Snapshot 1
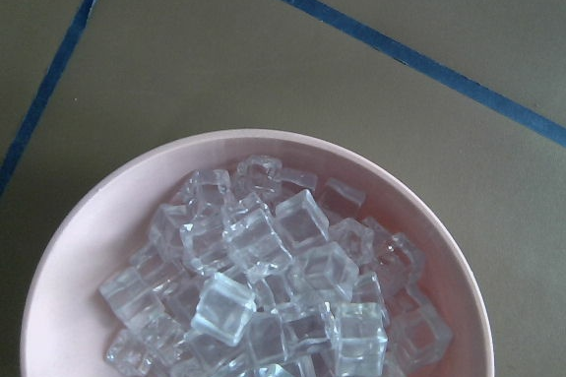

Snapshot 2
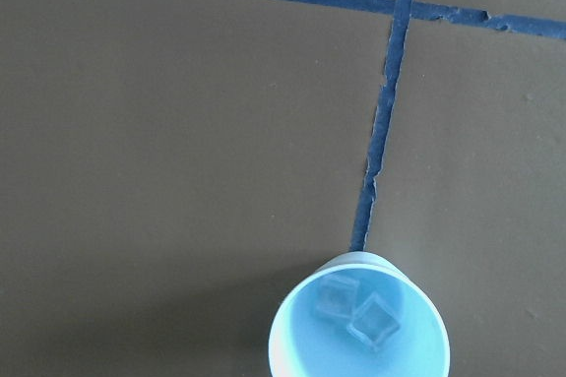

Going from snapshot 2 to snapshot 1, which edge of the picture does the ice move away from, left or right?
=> right
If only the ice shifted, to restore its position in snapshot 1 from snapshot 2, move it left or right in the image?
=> left
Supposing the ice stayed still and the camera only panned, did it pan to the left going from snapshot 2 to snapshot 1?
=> no
